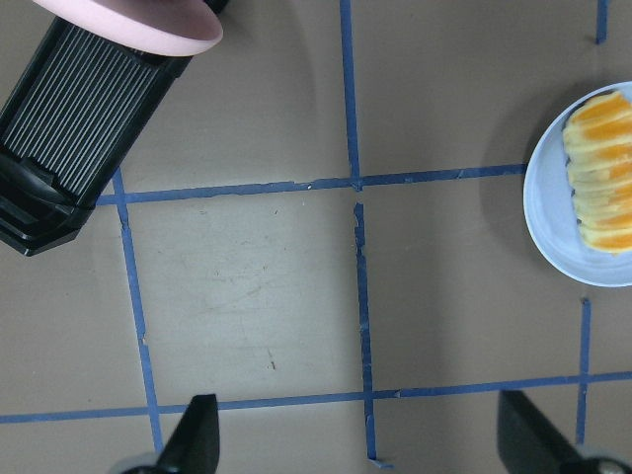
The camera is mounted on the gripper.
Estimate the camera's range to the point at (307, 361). Roughly 19.6 inches.
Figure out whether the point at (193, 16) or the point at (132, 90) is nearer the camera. It looks like the point at (193, 16) is nearer.
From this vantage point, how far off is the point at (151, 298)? The depth is 18.9 inches.
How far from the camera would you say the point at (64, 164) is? Depth: 17.1 inches.
